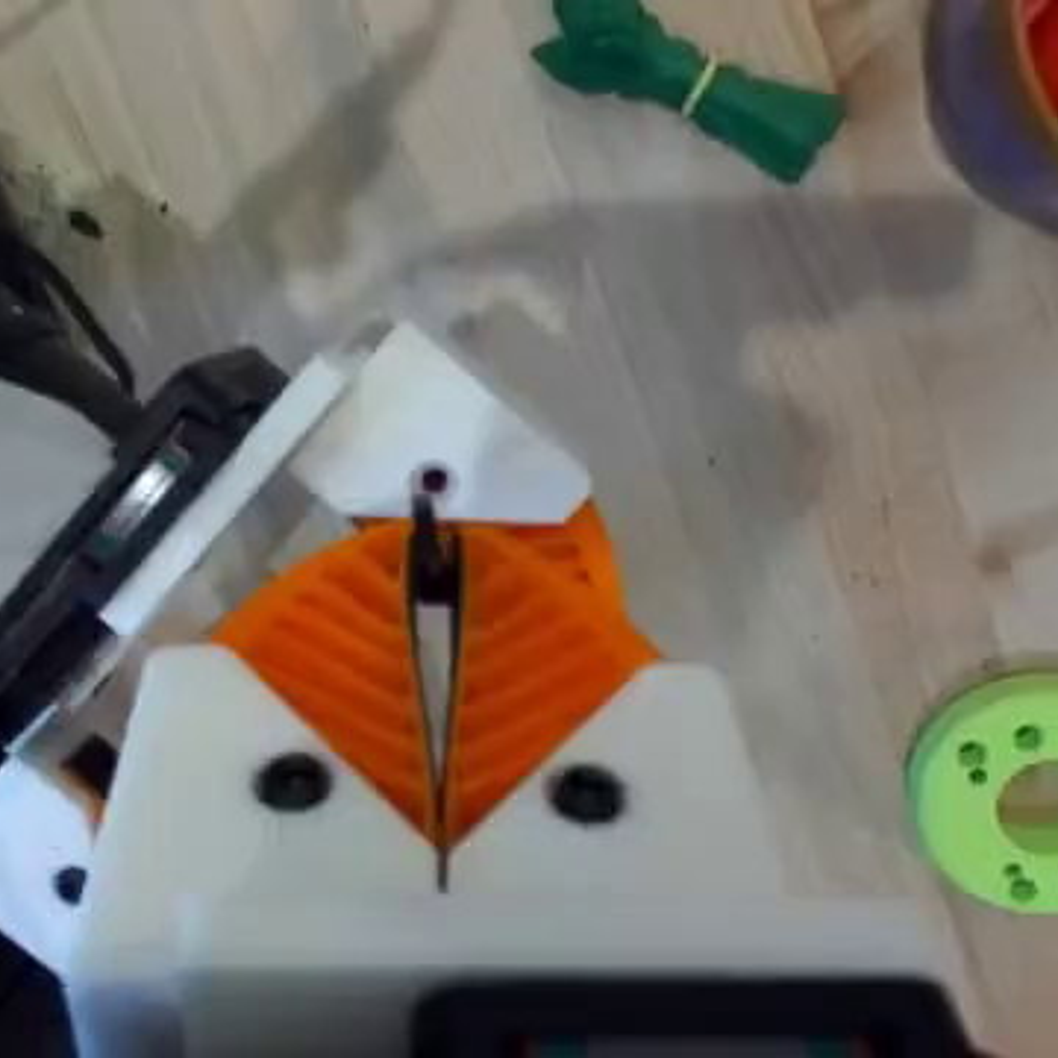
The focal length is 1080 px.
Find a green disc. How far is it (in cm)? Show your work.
Pixel: (1056, 856)
Endpoints: (1046, 671), (1046, 912)
Span in the image = 912 - 671 = 241 px
Real span ≈ 9.0 cm
Depth = focal length · real span / span in the image = 1080 · 9.0 / 241 = 40.3 cm
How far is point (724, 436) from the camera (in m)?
0.387
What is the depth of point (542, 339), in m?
0.389
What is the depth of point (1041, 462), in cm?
37.3
